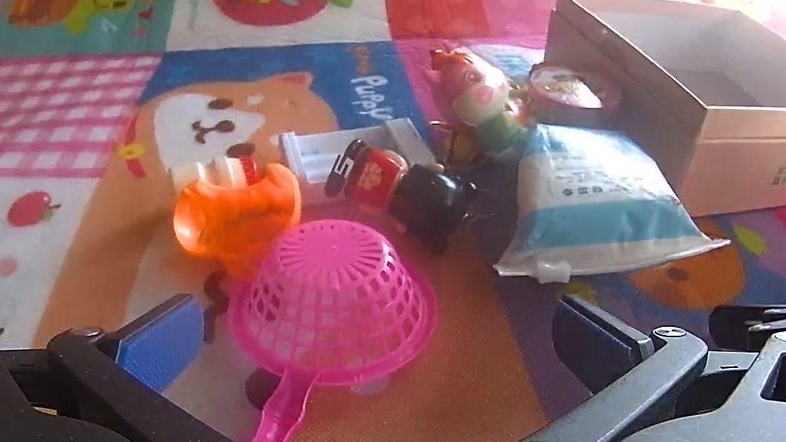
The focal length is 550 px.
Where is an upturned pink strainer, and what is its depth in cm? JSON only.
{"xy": [334, 315], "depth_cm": 18.4}
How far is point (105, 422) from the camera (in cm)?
7.2
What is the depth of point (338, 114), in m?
0.354
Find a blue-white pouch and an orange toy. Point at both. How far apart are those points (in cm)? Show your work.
Blue-white pouch: at (596, 209), depth ≈ 20.3 cm
Orange toy: at (234, 215), depth ≈ 22.9 cm
Difference across the image ≈ 14.7 cm
Depth difference = 22.9 − 20.3 = 2.6 cm
Straight-line distance = √(difference across the image² + depth difference²) = √(14.7² + 2.6²) = 14.9 cm
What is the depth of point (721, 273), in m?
0.230
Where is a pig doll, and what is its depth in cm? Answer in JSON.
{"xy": [473, 92], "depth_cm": 27.9}
